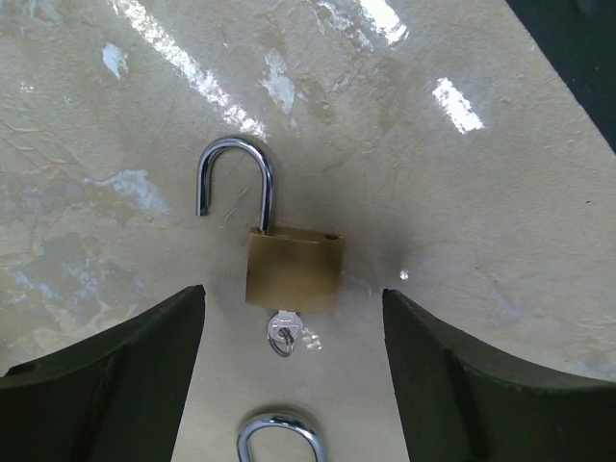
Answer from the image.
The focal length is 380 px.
fingertip-to-padlock at (294, 271) distance	1.1 cm
fingertip-to-key at (282, 332) distance	2.8 cm
